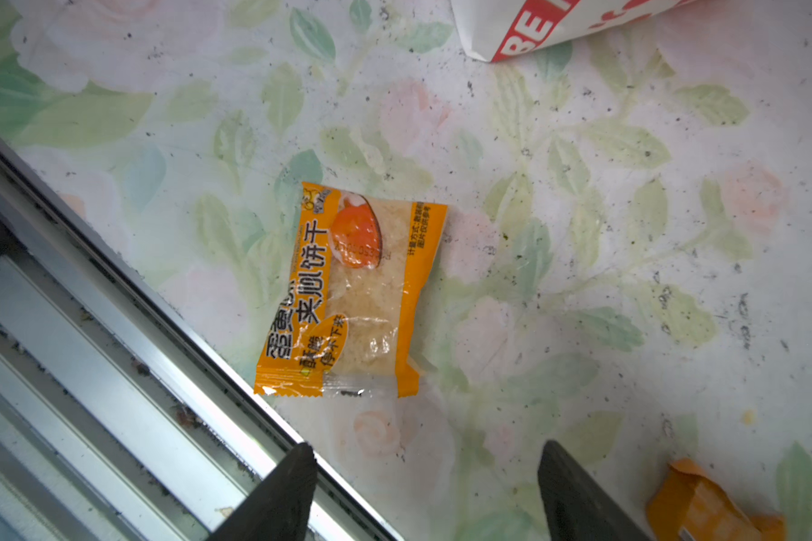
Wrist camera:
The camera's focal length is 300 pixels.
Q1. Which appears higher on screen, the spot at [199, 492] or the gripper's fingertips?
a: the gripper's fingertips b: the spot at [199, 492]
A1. a

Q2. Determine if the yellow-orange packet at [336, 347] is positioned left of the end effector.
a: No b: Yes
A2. b

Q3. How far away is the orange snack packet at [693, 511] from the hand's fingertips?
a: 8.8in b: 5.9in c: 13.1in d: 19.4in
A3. b

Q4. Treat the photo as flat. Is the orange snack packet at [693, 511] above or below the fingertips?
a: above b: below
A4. b

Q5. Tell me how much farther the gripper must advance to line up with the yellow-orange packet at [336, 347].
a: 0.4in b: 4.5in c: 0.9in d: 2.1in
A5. d

